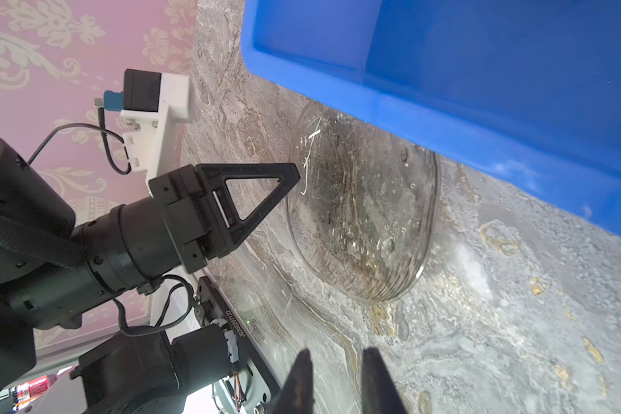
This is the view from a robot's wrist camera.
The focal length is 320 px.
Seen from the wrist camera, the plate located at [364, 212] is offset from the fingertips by 2.3 centimetres to the right.
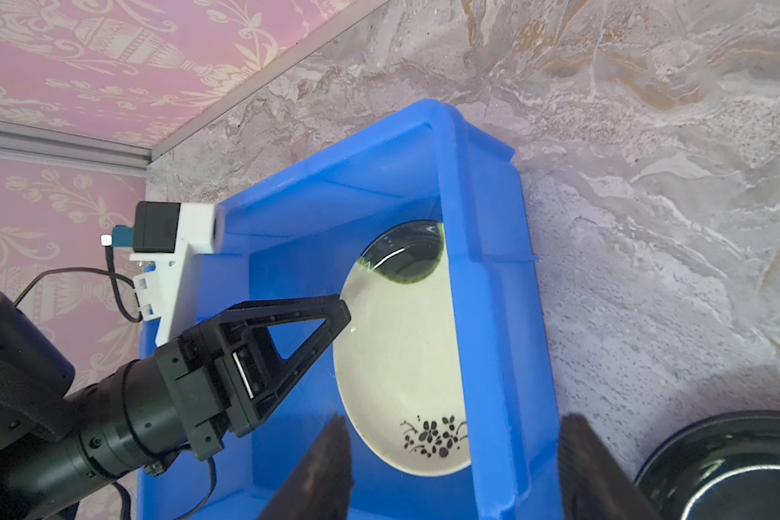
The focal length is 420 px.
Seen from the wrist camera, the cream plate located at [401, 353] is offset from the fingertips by 3.7 centimetres to the left.
